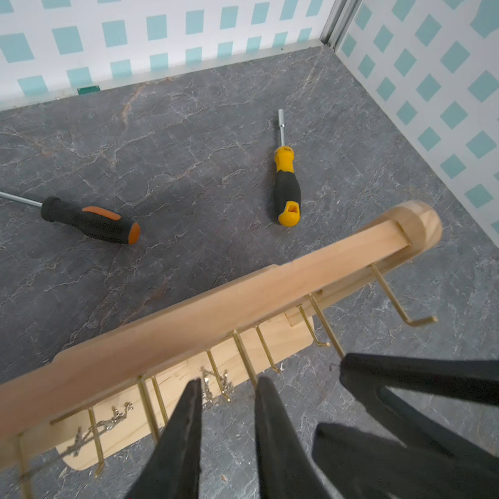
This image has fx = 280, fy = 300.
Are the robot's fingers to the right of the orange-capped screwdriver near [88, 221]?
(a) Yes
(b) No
a
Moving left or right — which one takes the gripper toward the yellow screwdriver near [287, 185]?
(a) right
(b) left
a
